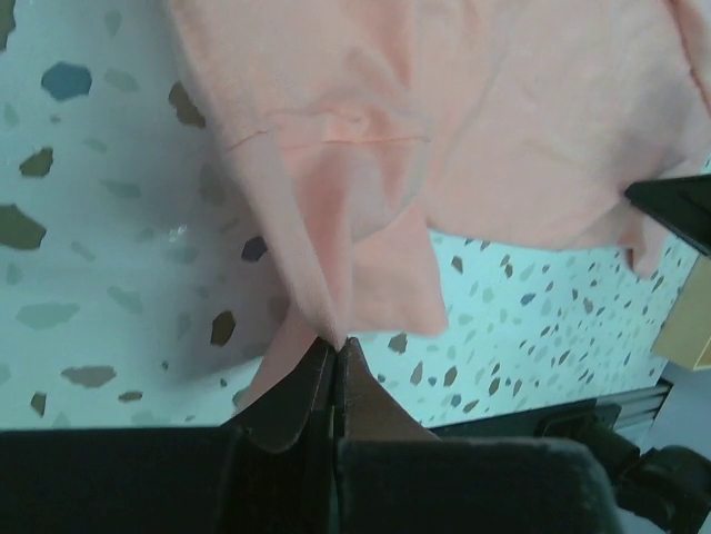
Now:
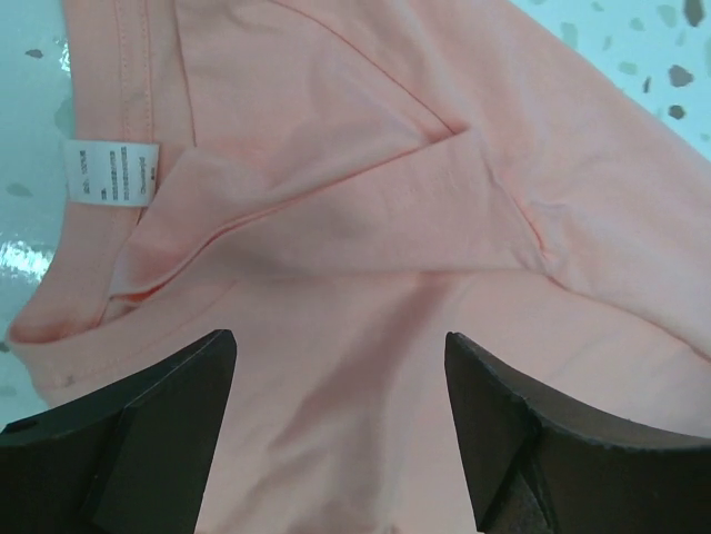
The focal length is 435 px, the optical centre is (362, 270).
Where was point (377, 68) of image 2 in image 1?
out of view
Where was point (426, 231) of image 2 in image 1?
out of view
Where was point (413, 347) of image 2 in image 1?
out of view
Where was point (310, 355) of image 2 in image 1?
out of view
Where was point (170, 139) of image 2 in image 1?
out of view
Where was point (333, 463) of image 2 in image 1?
[324, 64]
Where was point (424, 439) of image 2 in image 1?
[418, 53]
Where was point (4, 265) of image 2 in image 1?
out of view
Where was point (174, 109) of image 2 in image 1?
out of view
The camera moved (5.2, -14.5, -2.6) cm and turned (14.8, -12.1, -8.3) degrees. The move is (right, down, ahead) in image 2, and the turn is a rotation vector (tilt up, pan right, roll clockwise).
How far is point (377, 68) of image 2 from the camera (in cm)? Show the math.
Match in image 1: out of view, so can't triangulate
Estimated depth ≈ 20.4 cm
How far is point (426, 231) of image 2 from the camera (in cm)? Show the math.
Match in image 1: out of view, so can't triangulate
Estimated depth ≈ 23.0 cm
